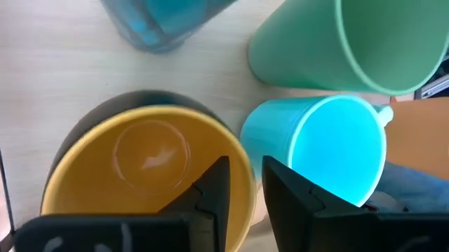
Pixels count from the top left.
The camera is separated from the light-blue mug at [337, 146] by 198 millimeters.
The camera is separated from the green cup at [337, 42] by 104 millimeters.
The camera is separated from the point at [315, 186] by 73 millimeters.
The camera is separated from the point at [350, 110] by 161 millimeters.
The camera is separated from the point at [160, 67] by 187 millimeters.
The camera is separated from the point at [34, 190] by 165 millimeters.
